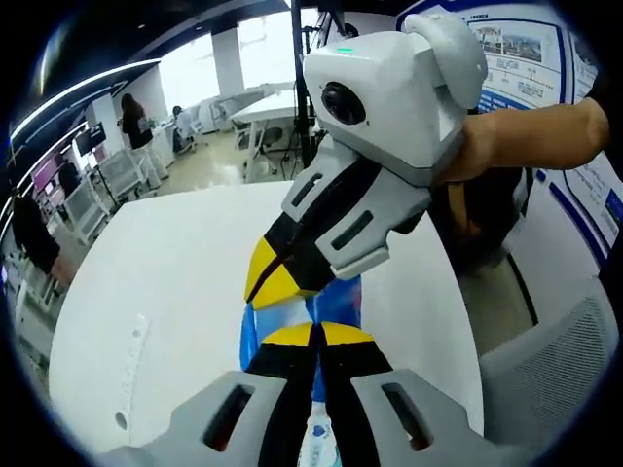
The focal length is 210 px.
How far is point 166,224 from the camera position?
1.564 ft

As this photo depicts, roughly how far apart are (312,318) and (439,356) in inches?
9.41

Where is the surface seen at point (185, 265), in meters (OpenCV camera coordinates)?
(-0.284, 0.071, 0.369)

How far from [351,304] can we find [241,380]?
3.79 inches

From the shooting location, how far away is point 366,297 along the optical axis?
302mm

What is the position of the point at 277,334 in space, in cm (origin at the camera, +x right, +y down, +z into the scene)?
(-2.0, 5.0, 9.0)

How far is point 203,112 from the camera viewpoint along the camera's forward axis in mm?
3501

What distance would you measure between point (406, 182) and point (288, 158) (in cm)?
239.6

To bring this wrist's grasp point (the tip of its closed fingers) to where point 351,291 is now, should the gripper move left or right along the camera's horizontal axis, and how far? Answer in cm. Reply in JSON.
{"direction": "right", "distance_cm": 2.6}

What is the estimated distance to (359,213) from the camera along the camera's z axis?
103 millimetres

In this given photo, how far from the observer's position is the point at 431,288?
29.9 cm

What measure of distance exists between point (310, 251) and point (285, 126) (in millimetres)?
2411

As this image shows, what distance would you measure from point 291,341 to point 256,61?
4.998 meters

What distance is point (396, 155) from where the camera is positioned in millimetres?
81

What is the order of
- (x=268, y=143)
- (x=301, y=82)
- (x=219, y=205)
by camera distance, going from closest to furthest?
(x=219, y=205) < (x=301, y=82) < (x=268, y=143)

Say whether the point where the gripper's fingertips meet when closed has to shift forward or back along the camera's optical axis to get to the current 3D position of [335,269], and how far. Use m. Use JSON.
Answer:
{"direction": "back", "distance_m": 0.020}

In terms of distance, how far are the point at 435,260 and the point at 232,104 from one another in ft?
14.628

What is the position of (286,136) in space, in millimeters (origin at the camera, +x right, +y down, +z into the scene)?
(-377, -1114, 2218)

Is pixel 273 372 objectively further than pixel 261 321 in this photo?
No

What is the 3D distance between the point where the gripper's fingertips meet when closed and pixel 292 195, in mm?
75

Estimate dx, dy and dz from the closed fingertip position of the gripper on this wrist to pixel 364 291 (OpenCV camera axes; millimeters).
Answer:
(75, 44, 186)

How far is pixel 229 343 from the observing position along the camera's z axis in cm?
25.6

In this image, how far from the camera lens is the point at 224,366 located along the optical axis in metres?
0.229

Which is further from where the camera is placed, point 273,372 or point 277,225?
point 277,225

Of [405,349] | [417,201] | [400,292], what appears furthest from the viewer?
[400,292]

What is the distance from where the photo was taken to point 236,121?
175.1 centimetres

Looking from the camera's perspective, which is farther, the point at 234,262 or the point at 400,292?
the point at 234,262
